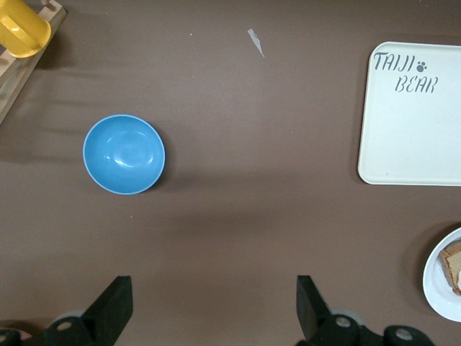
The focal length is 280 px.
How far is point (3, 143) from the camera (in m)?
0.50
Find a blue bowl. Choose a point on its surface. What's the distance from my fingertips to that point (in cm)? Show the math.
Where the fingertips would meet: pixel (215, 281), depth ≈ 16.4 cm
Blue bowl: pixel (123, 155), depth ≈ 50.6 cm
Ahead = object depth - fingertip depth = 50.6 - 16.4 = 34.2 cm
Right of the fingertips ≈ -18.9 cm
Down from the fingertips ≈ -10.0 cm
Total distance = sqrt(ahead^2 + right^2 + down^2) = sqrt(34.2^2 + (-18.9)^2 + (-10.0)^2) = 40.3 cm
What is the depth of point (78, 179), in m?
0.52
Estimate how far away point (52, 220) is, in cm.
52.9
